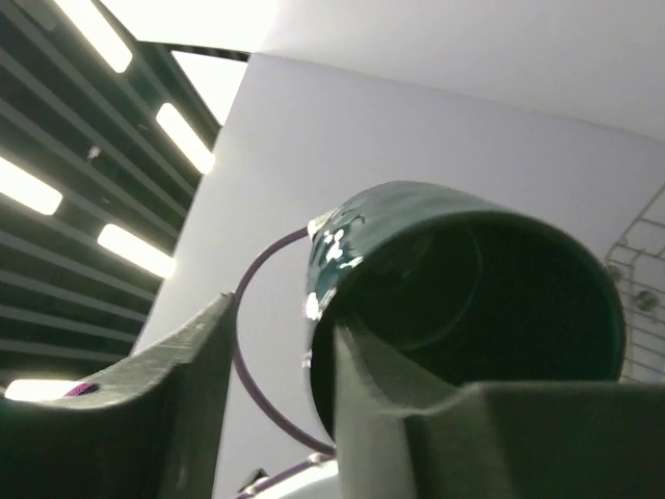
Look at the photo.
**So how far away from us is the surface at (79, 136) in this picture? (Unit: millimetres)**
2216 mm from the camera.

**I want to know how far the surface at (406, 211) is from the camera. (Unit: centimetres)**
Roughly 15.1 cm.

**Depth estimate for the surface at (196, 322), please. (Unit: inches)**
It's 4.4 in away.

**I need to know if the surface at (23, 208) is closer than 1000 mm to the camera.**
No

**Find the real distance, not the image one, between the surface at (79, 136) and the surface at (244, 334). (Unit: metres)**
That's roughly 1.952 m.

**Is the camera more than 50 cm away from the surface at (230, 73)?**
Yes

